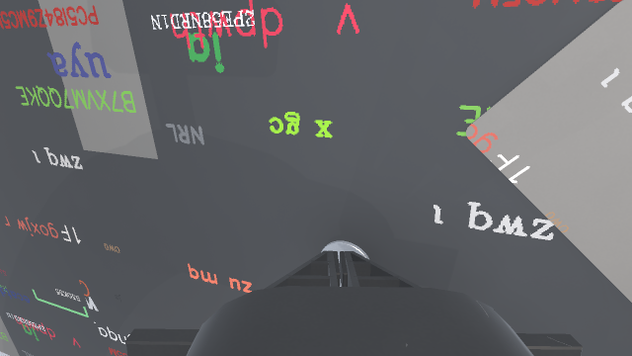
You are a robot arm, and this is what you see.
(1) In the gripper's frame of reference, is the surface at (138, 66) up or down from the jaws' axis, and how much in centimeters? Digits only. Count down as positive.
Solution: -8.0
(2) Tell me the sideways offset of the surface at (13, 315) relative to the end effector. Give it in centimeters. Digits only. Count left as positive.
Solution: 26.8
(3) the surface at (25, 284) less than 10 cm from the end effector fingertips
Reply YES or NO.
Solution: NO
